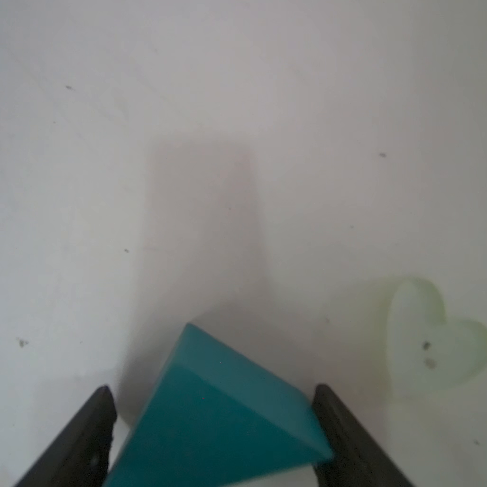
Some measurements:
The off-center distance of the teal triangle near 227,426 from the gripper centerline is 0.003 meters to the right.
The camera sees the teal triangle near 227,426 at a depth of 0.073 meters.
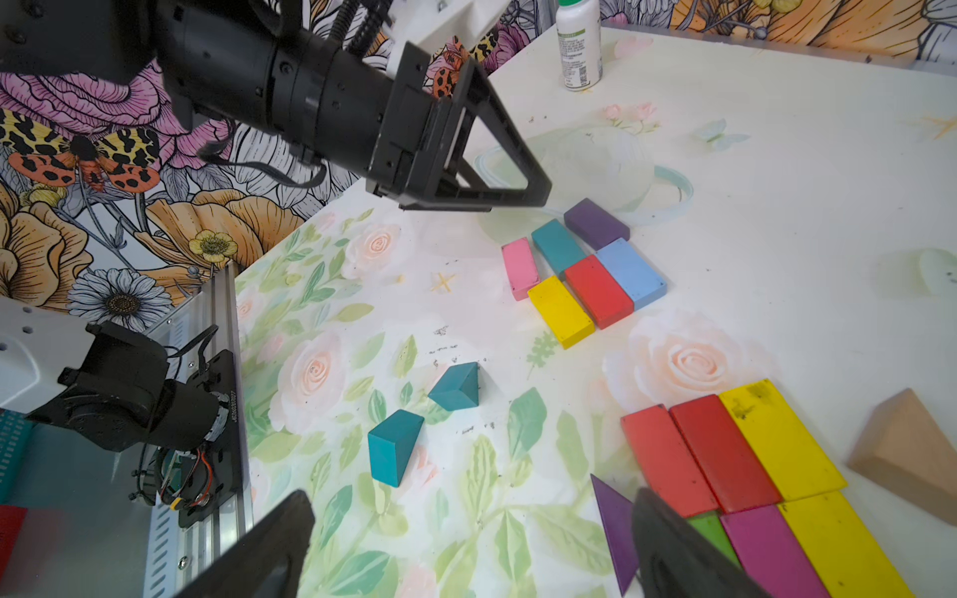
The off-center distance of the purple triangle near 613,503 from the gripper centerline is 0.083 meters to the right.
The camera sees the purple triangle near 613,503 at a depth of 0.196 meters.
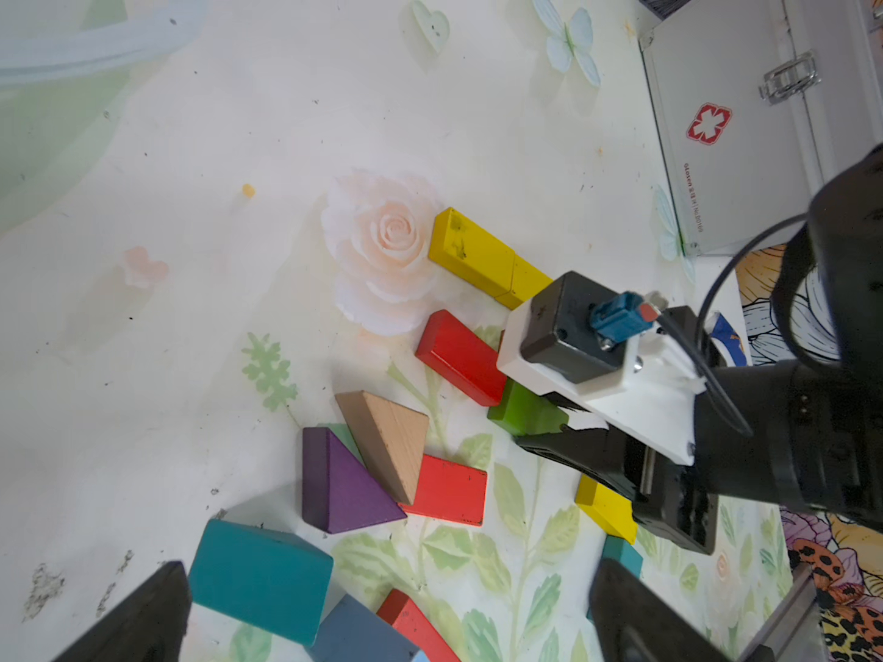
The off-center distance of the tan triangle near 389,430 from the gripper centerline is 0.003 meters to the left.
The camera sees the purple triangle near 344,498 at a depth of 0.176 meters.
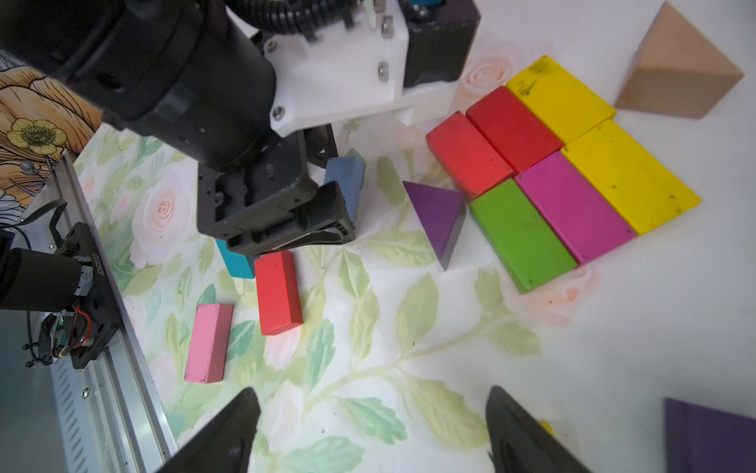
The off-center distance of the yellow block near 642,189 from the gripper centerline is 0.140 meters to the right.
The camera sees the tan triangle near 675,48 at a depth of 0.136 meters.
